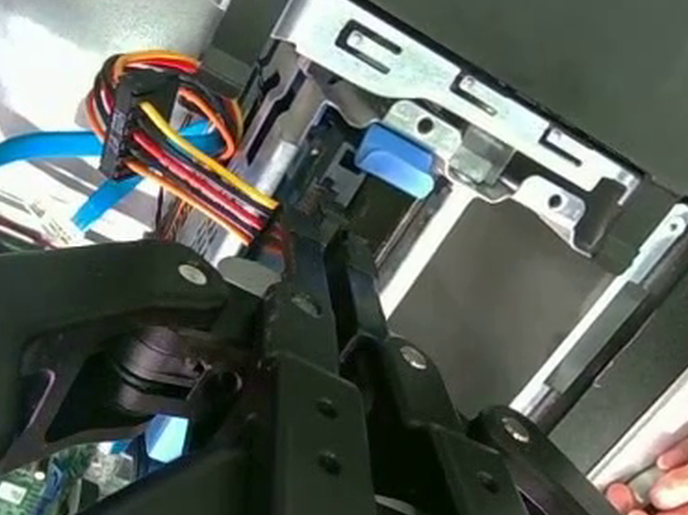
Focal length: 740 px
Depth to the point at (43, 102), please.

It's about 29.3 centimetres away.

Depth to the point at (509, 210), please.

It's about 25.9 centimetres away.

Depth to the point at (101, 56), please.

It's about 29.0 centimetres away.

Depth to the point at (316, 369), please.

It's about 10.2 centimetres away.

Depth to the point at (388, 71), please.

It's about 14.1 centimetres away.

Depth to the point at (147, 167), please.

It's about 15.8 centimetres away.

